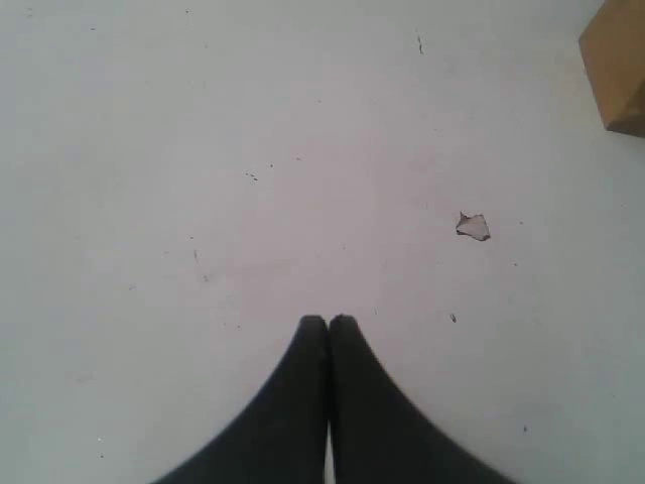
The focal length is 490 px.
<question>what depth is the surface at (412, 210) at</question>
<answer>Approximately 30.5 centimeters.</answer>
<question>Distance of the surface at (579, 349) from the lens?</question>
<answer>About 25.7 centimeters.</answer>
<question>Tell me the distance from the camera to the surface at (69, 436).</question>
<answer>Approximately 20.9 centimeters.</answer>
<question>How far does the surface at (216, 356) lie from the point of view of this shot?</question>
<answer>That's 23.5 centimeters.</answer>
<question>What distance is the surface at (279, 72) from the camera at?</question>
<answer>Roughly 38.4 centimeters.</answer>
<question>distance camera the surface at (351, 363)</question>
<answer>9.3 centimeters from the camera.</answer>
<question>The surface at (351, 363) is how far from the surface at (69, 436)?</question>
<answer>That's roughly 17.0 centimeters.</answer>
<question>What's the camera depth reading for the surface at (327, 146)?</question>
<answer>Looks like 33.4 centimeters.</answer>
